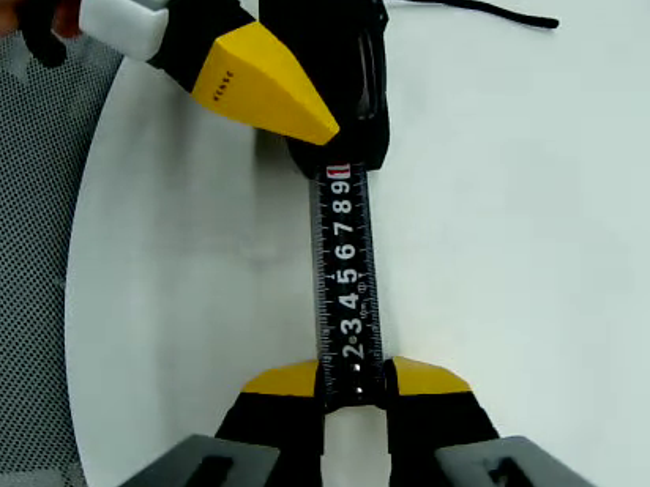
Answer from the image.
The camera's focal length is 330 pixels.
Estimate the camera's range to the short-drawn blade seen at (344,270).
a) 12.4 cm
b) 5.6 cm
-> a)
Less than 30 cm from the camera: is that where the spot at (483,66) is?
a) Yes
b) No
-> a)
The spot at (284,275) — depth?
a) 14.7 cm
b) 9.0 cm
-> a)
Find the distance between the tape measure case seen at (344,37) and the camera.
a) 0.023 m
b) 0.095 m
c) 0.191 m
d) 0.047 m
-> b)
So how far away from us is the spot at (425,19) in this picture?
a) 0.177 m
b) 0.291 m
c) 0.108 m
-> a)
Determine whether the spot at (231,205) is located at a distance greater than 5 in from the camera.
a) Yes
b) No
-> a)
